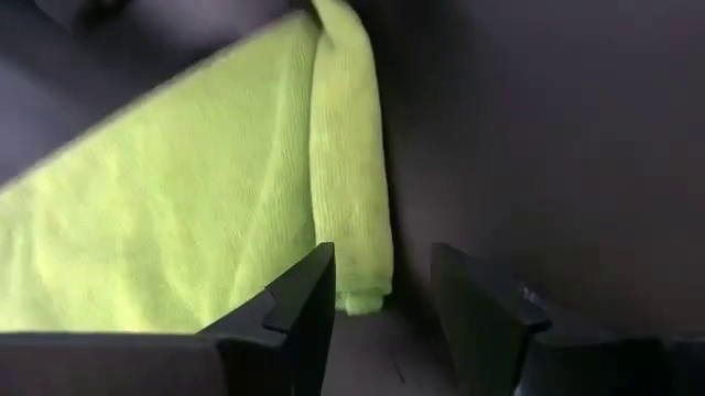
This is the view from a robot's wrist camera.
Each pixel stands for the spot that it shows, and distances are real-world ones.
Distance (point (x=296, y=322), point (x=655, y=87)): 16.4 cm
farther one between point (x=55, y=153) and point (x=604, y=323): point (x=55, y=153)
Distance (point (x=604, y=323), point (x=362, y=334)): 9.2 cm
